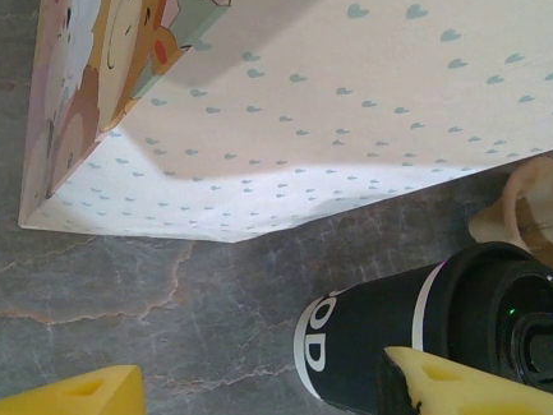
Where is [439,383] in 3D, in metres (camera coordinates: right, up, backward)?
(0.025, -0.027, -0.078)

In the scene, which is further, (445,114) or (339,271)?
(339,271)

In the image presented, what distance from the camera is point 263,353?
26.8cm

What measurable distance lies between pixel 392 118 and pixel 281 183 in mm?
55

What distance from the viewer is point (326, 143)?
0.130 metres

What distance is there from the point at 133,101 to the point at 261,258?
18.5 centimetres

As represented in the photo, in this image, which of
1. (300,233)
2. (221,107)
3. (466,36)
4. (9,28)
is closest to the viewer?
(466,36)

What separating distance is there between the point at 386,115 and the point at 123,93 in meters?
0.059

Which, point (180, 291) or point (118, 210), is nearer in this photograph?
point (118, 210)

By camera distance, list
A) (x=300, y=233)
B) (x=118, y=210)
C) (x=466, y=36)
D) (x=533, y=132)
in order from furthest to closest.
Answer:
(x=300, y=233) → (x=118, y=210) → (x=533, y=132) → (x=466, y=36)

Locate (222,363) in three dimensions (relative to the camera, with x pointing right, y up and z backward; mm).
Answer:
(-27, -78, -253)

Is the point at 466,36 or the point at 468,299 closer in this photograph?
the point at 466,36

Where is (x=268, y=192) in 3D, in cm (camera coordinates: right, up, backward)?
(-0.3, 0.5, -17.1)

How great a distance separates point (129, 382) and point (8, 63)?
0.197m

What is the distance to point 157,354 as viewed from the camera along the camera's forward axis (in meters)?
0.235

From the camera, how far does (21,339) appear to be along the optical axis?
0.668ft

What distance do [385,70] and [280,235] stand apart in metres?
0.203

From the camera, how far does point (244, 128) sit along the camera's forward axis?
119 mm

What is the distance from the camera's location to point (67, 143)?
154 millimetres

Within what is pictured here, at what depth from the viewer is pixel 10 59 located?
22.6 centimetres

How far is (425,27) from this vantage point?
81 mm

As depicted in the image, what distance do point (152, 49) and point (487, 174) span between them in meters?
0.387

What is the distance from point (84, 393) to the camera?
0.077 metres
